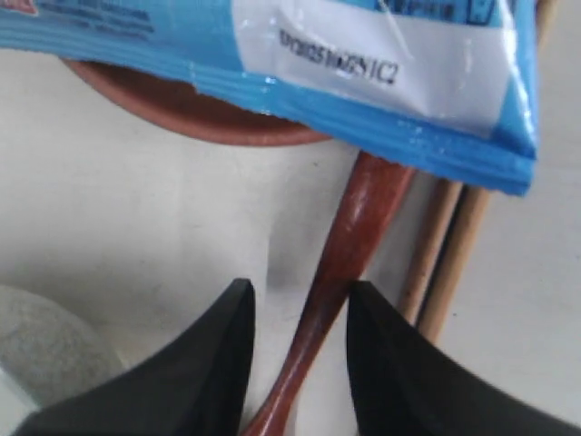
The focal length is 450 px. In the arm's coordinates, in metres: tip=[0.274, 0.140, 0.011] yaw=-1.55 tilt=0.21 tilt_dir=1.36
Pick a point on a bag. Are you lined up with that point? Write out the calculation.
Bag: pixel (422, 82)
Where the gripper would land: (300, 311)
Error right in the picture ~ 0.022 m
Error up in the picture ~ 0.066 m
Picture right, in the arm's axes = (cos(yaw), sin(yaw)) = (cos(-1.55), sin(-1.55)) = (0.021, -1.000)
Picture up, in the arm's axes = (-sin(yaw), cos(yaw)) = (1.000, 0.021)
Move = error right * picture right + error up * picture up = 0.022 * (0.021, -1.000) + 0.066 * (1.000, 0.021) = (0.066, -0.021) m
New position = tip + move = (0.274, 0.140) + (0.066, -0.021) = (0.340, 0.119) m
Length of the move = sqrt(0.066**2 + (-0.021)**2) = 0.069 m
Lined up (within 0.02 m)? 0.069 >= 0.02, so no
